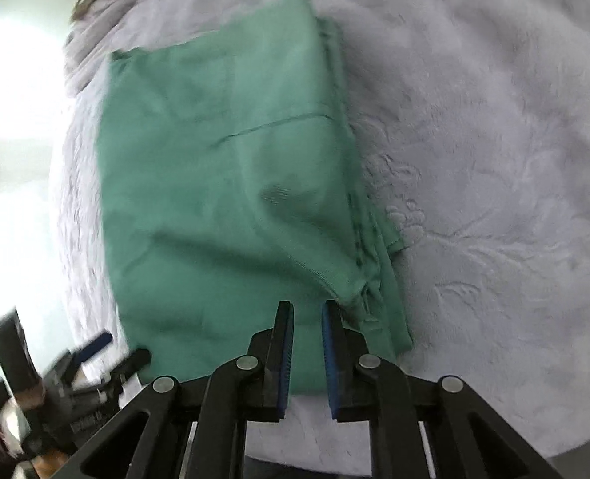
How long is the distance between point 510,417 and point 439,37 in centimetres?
25.9

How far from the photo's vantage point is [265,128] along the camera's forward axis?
14.8 cm

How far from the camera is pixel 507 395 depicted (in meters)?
0.12

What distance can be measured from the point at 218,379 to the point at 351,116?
165 mm

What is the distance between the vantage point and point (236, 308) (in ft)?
0.57

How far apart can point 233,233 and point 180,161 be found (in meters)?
0.08

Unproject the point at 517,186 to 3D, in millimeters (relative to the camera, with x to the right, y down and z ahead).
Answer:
(127, -31, 118)

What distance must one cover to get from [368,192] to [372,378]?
0.12 metres

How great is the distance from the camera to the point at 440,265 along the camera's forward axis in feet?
0.48

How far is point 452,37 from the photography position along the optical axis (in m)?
0.12

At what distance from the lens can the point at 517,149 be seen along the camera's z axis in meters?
0.12

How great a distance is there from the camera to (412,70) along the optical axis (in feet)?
0.47

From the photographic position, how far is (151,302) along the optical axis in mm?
203

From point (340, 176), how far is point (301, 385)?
0.439ft

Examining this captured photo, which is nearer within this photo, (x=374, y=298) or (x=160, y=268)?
(x=374, y=298)

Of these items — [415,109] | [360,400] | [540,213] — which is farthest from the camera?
[415,109]

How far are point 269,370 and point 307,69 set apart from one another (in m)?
0.15

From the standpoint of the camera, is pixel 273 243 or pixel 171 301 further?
pixel 171 301

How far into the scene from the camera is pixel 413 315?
0.500 ft

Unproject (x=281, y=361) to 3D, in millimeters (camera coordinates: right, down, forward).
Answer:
(-4, 37, 79)

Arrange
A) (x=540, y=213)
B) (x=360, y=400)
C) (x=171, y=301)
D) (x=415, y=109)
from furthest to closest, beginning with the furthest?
(x=171, y=301) > (x=415, y=109) > (x=540, y=213) > (x=360, y=400)

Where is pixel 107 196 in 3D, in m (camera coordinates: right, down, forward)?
(-0.182, -0.041, 0.219)
